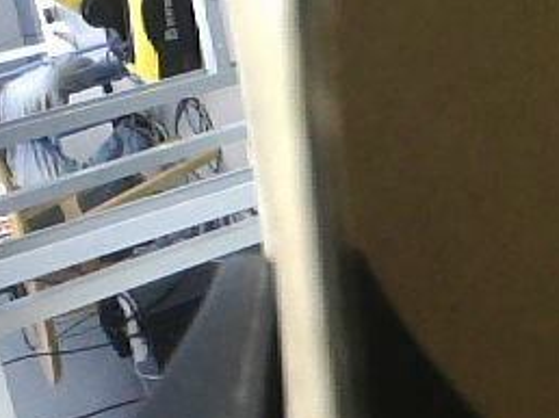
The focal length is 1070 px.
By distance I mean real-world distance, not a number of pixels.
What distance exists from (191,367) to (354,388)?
1.4 centimetres

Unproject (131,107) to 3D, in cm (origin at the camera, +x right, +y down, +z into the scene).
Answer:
(-45.2, -30.8, 324.9)

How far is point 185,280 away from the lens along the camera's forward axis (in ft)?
8.03

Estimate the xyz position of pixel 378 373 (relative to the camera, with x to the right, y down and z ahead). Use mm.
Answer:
(8, 13, 92)

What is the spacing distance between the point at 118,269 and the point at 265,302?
2.06 metres

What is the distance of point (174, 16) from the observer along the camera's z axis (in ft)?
11.44

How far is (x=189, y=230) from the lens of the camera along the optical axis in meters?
2.29

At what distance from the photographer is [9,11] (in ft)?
16.64

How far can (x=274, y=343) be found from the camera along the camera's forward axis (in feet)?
0.33

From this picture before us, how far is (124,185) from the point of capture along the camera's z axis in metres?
3.27

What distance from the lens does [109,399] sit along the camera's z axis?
2.47m

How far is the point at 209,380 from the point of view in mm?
91

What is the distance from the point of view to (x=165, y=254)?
221.0cm

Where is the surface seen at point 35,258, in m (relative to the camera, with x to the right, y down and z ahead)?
(-0.432, 0.086, 1.942)
